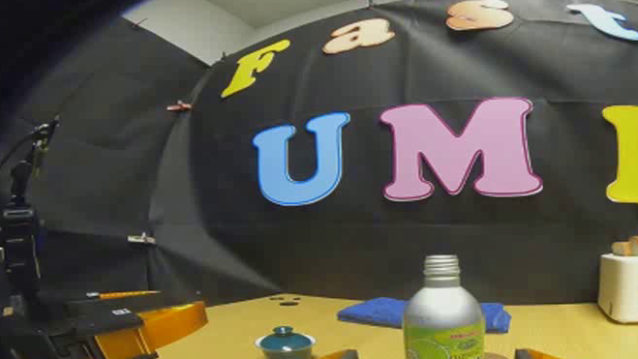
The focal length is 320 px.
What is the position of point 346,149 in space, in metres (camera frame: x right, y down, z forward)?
(0.071, -0.093, 0.842)

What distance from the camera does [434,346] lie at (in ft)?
0.599

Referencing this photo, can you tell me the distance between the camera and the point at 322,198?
861 mm

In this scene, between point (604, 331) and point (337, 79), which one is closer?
point (604, 331)

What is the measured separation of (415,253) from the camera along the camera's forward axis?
70.3cm

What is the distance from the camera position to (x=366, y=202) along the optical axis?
0.789 m

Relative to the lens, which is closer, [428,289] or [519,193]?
[428,289]

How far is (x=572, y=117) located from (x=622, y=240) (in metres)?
0.366

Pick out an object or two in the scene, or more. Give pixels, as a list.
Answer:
- upright water bottle [443, 343]

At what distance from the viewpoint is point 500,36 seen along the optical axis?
0.660m

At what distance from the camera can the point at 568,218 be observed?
0.505m

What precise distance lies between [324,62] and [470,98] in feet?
1.619

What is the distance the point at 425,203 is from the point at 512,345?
441 mm

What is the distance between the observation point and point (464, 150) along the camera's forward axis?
26.27 inches

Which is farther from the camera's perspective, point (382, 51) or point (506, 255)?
point (382, 51)

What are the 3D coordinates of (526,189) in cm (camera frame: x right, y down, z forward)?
(46.0, 0.7, 57.3)

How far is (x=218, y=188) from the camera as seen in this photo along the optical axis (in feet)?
3.682

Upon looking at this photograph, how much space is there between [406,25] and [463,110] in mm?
396
